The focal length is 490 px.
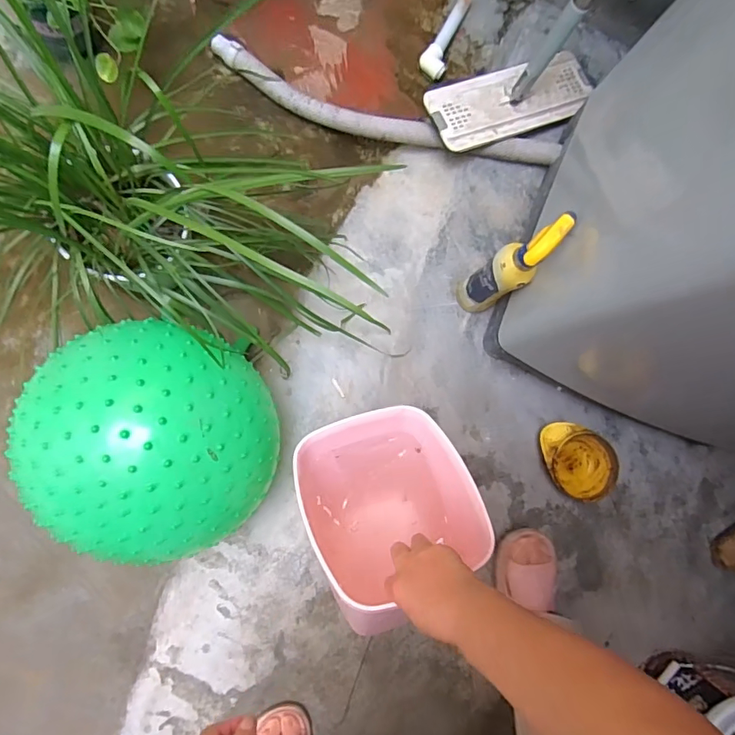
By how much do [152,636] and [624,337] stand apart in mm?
932

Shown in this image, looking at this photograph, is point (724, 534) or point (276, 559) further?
point (724, 534)

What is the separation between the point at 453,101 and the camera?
2.791 ft

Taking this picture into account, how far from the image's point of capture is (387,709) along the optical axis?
78.8 cm

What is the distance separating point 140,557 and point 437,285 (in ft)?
2.01

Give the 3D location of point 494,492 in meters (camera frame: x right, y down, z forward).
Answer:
(0.226, 0.223, 0.849)

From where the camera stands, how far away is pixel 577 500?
33.98 inches

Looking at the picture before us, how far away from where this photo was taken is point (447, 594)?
0.44 meters

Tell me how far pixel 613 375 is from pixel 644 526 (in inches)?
11.74

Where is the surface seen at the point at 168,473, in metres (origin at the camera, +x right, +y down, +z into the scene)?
(-0.214, 0.115, 0.524)

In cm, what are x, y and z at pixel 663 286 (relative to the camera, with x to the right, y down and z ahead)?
(61.7, -16.7, 100.6)

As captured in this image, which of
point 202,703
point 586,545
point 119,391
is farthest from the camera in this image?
point 586,545

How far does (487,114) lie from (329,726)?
3.470 ft

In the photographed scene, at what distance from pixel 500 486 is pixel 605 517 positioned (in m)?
0.21

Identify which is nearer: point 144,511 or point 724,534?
point 144,511

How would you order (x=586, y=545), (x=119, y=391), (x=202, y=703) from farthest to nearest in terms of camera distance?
(x=586, y=545) → (x=202, y=703) → (x=119, y=391)

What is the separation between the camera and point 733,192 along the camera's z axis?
0.83m

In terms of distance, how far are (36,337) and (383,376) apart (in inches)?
22.44

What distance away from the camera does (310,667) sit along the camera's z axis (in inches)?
30.21

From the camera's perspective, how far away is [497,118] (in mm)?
859

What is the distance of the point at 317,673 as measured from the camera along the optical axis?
0.77 m

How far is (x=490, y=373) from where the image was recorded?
0.87 metres

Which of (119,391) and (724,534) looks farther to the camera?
(724,534)
